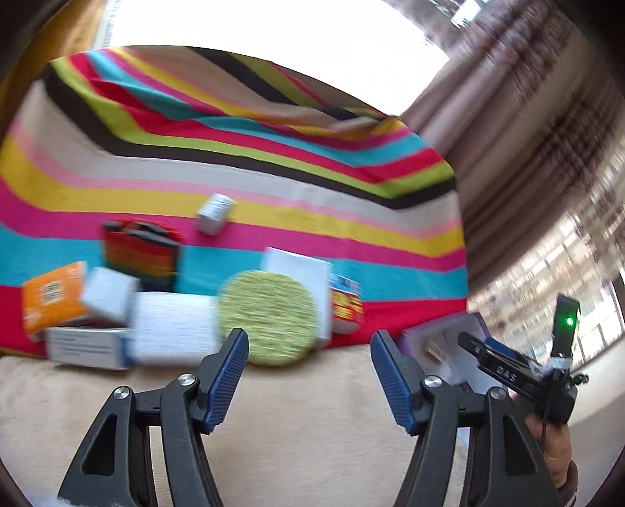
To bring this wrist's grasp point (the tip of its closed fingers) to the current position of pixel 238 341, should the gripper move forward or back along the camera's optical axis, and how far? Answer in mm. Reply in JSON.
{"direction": "back", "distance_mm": 28}

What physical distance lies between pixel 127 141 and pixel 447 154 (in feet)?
2.405

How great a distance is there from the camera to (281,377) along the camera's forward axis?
0.152m

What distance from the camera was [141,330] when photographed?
11.6cm

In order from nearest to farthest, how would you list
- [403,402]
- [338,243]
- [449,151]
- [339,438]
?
[403,402] → [339,438] → [338,243] → [449,151]

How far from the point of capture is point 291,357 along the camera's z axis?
0.512 ft

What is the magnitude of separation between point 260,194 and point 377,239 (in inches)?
8.02

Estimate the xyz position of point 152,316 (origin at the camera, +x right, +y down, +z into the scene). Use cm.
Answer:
(-9.3, 2.8, 12.3)

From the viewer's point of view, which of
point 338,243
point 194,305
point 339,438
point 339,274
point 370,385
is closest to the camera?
point 339,438

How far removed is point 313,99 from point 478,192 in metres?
0.791

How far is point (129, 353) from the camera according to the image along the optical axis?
0.107 meters

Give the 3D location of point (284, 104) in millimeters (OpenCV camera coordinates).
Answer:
(-57, -412, 494)

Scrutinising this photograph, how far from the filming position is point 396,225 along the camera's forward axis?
464mm

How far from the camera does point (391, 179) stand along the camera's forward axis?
53.5 cm

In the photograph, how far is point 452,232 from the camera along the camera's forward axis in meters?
0.462

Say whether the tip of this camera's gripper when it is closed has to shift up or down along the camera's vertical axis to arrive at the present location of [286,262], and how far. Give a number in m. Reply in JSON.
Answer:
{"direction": "up", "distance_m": 0.042}

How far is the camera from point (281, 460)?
10.0 centimetres

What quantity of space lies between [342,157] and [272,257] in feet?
1.468

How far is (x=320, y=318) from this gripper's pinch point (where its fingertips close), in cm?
7.0

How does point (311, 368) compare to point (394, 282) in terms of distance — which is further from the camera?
point (394, 282)

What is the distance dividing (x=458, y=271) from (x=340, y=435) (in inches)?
18.15

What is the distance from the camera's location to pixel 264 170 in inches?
14.37

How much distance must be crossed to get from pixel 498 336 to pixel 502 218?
54.5cm

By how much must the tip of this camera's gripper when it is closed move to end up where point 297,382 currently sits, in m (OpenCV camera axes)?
(-0.006, 0.041, 0.020)

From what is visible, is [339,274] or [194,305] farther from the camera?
[339,274]

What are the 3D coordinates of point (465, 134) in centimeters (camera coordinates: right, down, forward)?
(42.2, -36.3, 46.5)

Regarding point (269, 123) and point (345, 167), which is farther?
point (345, 167)
